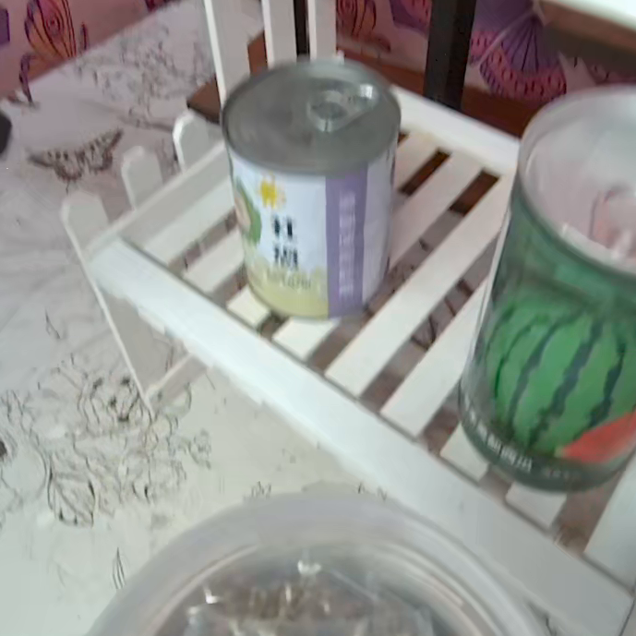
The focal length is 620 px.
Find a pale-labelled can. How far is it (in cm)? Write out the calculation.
Position in the image: (311, 119)
Edges: (234, 202), (391, 178)
Size in pixels = √((391 - 234)² + (202 - 178)²) = 159 px
Actual size ≈ 6.5 cm
Distance from the camera = focal length · actual size / size in pixels = 620 · 6.5 / 159 = 25.3 cm
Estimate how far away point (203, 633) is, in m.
0.088
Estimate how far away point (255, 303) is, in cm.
30.7
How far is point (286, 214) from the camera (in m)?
0.252
